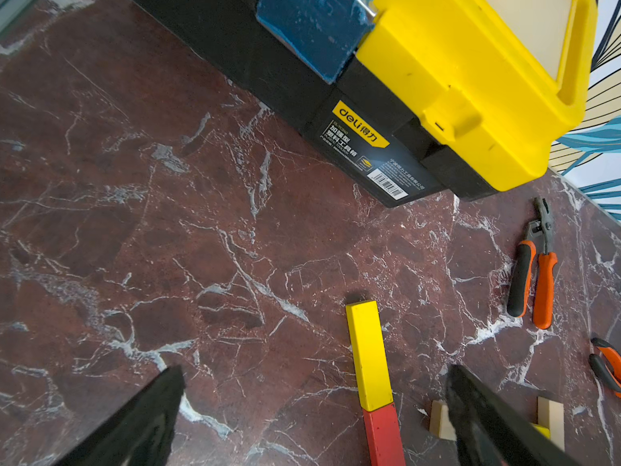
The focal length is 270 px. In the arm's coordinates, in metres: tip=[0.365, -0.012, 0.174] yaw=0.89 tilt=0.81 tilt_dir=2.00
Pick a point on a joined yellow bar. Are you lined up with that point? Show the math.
Joined yellow bar: at (371, 368)
Spot straight below the gripper: (236, 329)
Error right in the picture ≈ 0.125 m
Error up in the picture ≈ -0.037 m
Picture right, in the arm's axes = (cos(yaw), sin(yaw)) = (cos(0.89), sin(0.89)) = (0.629, 0.777)
Picture up, in the arm's axes = (-sin(yaw), cos(yaw)) = (-0.777, 0.629)
Move = error right × picture right + error up × picture up = 0.125 × (0.629, 0.777) + (-0.037) × (-0.777, 0.629) = (0.107, 0.074) m
Target = tip + move = (0.365, -0.012) + (0.107, 0.074) = (0.472, 0.062) m
Length of the move = √(0.107² + 0.074²) = 0.130 m
Lined up (within 0.02 m)? 0.130 ≥ 0.02, so no
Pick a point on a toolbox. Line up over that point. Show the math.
Toolbox: at (430, 81)
Spot straight below the gripper: (236, 329)
Error right in the picture ≈ 0.074 m
Error up in the picture ≈ 0.139 m
Picture right, in the arm's axes = (cos(yaw), sin(yaw)) = (cos(0.89), sin(0.89)) = (0.629, 0.777)
Picture up, in the arm's axes = (-sin(yaw), cos(yaw)) = (-0.777, 0.629)
Move = error right × picture right + error up × picture up = 0.074 × (0.629, 0.777) + 0.139 × (-0.777, 0.629) = (-0.061, 0.145) m
Target = tip + move = (0.365, -0.012) + (-0.061, 0.145) = (0.304, 0.133) m
Length of the move = √((-0.061)² + 0.145²) = 0.157 m
Already lined up (within 0.02 m)? 0.157 ≥ 0.02, so no
